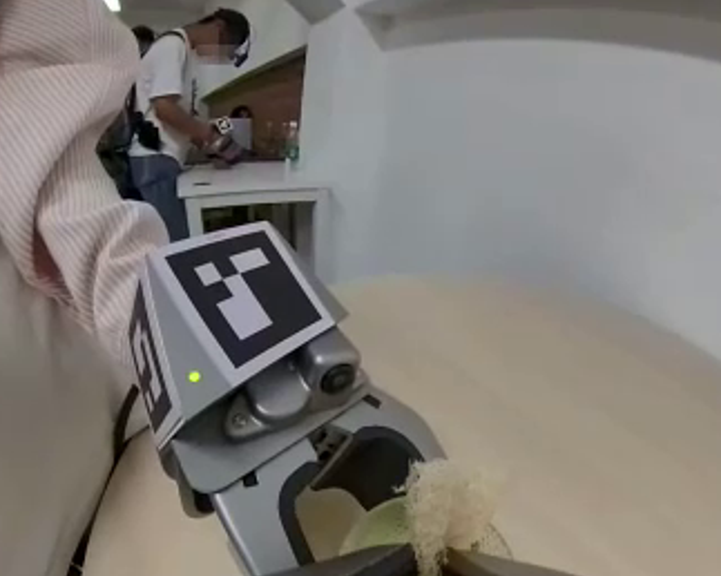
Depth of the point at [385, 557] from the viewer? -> I'd say 8.0 cm.
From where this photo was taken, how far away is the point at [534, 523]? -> The point at [534, 523] sits about 19.6 cm away.
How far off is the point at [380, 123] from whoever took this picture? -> It's about 135.6 cm away.
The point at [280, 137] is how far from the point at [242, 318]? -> About 242.6 cm.
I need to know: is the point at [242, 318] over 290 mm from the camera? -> No.
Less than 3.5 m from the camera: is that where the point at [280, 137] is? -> Yes.
